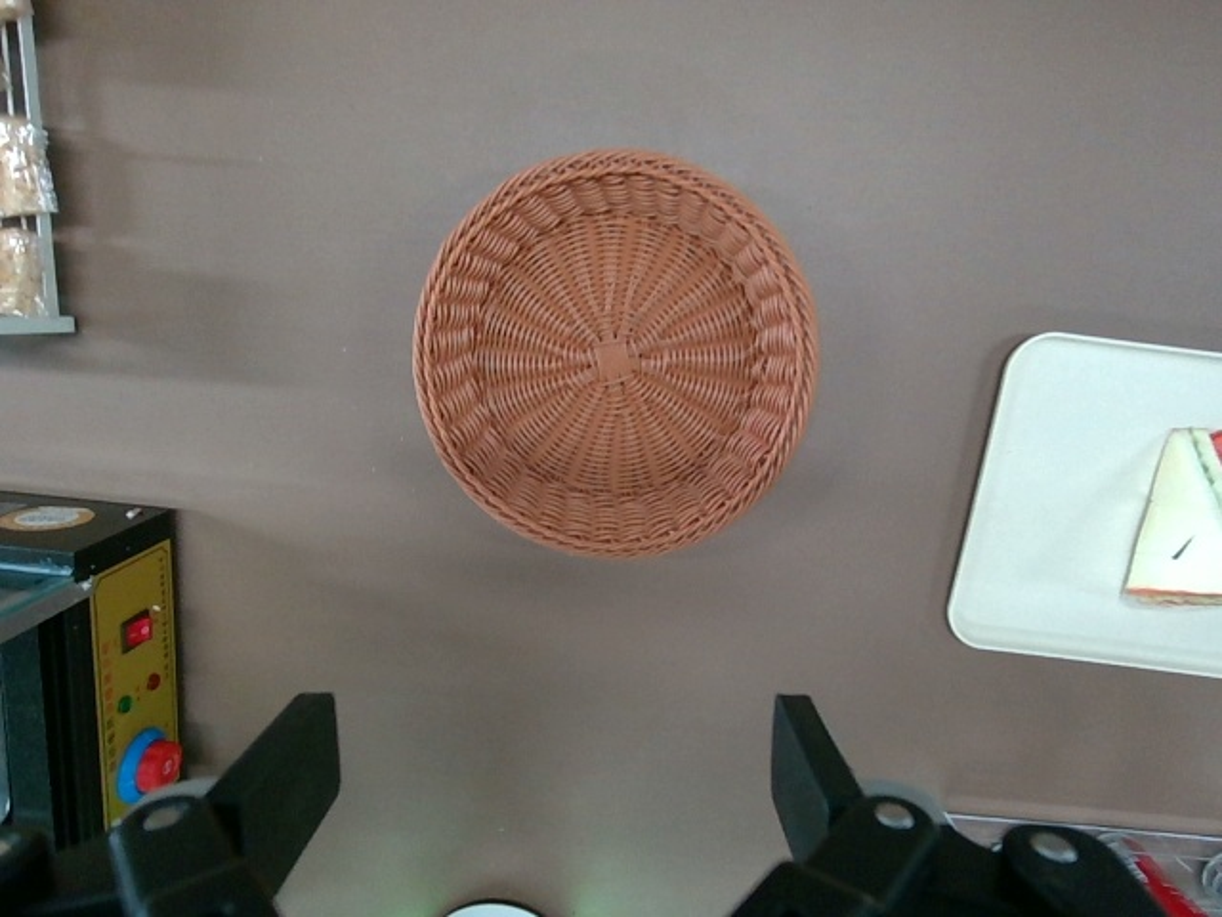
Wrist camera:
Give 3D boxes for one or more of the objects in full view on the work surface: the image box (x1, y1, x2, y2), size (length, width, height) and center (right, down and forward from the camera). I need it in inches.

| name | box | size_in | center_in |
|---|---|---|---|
| round wicker basket | [414, 149, 817, 558] | [11.1, 11.1, 2.1] | [0.0, -2.9, 22.2] |

